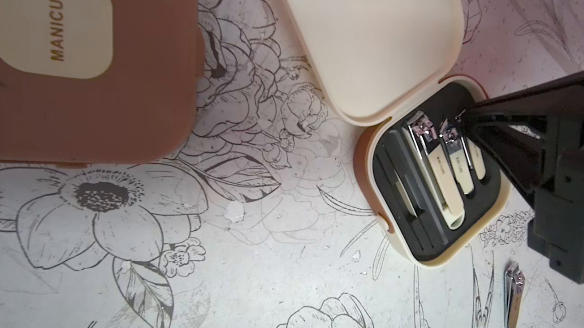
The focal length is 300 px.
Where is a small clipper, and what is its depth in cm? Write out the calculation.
Location: (513, 277)
Opposite edges: (514, 262), (514, 327)
Apparent size = 327 - 262 = 65 px
True size: about 5.7 cm
Depth = focal length * true size / apparent size = 300 * 5.7 / 65 = 26.3 cm
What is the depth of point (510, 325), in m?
0.27
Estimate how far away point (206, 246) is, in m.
0.18
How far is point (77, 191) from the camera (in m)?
0.15
